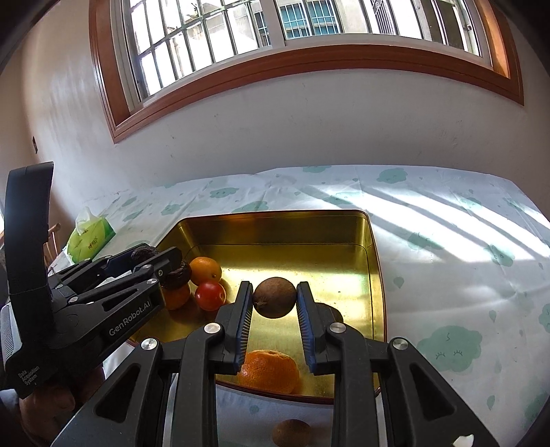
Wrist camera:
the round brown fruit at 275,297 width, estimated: 1 in
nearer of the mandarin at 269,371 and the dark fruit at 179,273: the mandarin
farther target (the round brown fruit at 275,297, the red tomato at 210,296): the red tomato
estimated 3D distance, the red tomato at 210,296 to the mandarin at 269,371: 4 in
